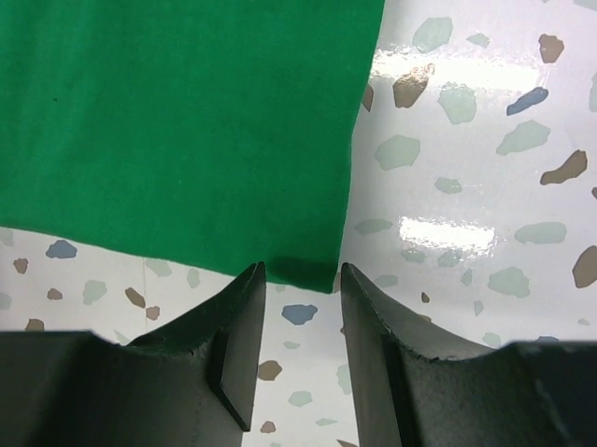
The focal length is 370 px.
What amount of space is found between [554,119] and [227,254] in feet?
0.497

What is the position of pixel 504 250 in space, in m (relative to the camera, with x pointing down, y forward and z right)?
(0.012, 0.164, 0.094)

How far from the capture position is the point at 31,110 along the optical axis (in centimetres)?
17.0

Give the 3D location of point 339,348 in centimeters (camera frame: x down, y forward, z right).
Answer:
(6.6, 19.3, 2.2)

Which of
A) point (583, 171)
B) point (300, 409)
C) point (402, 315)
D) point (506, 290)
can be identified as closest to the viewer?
point (402, 315)

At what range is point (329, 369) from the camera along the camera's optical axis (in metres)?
0.198

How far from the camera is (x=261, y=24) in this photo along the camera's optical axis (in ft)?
0.463

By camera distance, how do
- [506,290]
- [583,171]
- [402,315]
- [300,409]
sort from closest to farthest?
[402,315], [583,171], [506,290], [300,409]

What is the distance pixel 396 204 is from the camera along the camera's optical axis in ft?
0.545

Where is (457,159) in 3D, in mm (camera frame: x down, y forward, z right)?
(-28, 156, 68)

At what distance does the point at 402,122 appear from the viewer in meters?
0.155

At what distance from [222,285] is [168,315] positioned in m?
0.039

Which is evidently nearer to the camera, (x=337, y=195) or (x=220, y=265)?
(x=337, y=195)

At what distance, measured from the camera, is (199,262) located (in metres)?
0.181

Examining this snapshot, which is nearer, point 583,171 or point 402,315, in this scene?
point 402,315

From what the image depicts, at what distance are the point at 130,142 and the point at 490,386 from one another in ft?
0.553

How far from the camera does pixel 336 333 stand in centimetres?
19.1

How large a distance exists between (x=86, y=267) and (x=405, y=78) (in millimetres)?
189

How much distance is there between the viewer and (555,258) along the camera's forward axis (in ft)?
0.530

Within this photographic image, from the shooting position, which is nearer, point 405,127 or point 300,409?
point 405,127

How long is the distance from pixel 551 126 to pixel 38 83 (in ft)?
0.727

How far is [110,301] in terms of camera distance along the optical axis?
0.208m

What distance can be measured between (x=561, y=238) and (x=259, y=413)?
18.4cm
